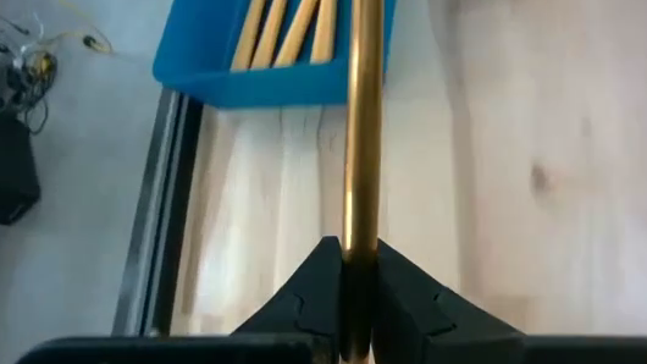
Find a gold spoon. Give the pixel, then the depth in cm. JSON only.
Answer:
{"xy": [363, 106], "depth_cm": 8.2}

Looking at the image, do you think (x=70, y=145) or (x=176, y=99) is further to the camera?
(x=70, y=145)

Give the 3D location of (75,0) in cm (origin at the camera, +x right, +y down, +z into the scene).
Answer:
(-158.6, -115.6, 247.0)

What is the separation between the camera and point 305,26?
1.123 ft

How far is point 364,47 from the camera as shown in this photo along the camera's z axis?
3.19 inches

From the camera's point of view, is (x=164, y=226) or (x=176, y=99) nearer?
(x=164, y=226)

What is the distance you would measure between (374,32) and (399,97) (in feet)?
0.715

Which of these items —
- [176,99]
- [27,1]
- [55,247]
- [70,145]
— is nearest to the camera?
[176,99]

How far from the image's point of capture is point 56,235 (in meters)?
1.829

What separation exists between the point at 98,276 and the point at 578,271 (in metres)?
1.804

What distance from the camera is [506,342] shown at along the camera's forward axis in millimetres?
38

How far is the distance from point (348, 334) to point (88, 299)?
6.098 ft

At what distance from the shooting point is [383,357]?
3.10 inches

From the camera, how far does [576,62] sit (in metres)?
0.245

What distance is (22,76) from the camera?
2400 mm

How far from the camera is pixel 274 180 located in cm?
31.9

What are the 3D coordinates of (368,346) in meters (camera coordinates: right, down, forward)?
(0.010, 0.037, 0.088)

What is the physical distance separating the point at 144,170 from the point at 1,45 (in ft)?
6.186
